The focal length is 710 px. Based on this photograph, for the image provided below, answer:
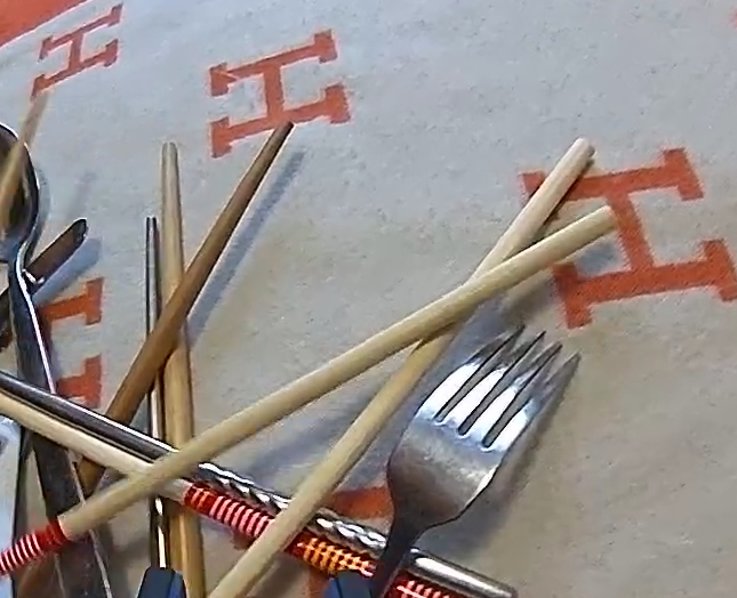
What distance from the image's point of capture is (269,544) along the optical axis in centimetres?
14.3

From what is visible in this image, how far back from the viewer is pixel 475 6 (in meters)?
0.215

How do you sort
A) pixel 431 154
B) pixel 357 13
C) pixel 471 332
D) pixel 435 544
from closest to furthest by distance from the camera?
1. pixel 435 544
2. pixel 471 332
3. pixel 431 154
4. pixel 357 13

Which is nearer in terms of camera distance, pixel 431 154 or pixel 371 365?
pixel 371 365

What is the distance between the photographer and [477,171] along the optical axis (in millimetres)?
187

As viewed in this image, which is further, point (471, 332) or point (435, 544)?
point (471, 332)

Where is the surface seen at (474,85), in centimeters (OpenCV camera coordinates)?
(3.3, -6.4, 20.1)

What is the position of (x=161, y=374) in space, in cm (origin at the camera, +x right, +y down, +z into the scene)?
(-5.6, 2.0, 18.4)

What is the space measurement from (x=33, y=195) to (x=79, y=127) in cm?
3.7

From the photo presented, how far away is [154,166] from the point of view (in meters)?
0.226

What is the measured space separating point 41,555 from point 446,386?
0.379ft

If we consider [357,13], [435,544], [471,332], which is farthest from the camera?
[357,13]

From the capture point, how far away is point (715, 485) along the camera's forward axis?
135 millimetres

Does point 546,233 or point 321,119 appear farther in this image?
point 321,119

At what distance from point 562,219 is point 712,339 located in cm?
4.8

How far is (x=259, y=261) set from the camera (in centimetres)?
19.5

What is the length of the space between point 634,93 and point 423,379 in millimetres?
103

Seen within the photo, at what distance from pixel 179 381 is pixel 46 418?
0.038 meters

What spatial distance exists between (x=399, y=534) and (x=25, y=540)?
104 mm

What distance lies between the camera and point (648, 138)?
17.7cm

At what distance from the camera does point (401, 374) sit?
159mm

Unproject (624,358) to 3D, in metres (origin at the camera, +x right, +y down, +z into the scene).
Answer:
(0.059, 0.012, 0.154)

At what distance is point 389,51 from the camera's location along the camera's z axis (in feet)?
0.711
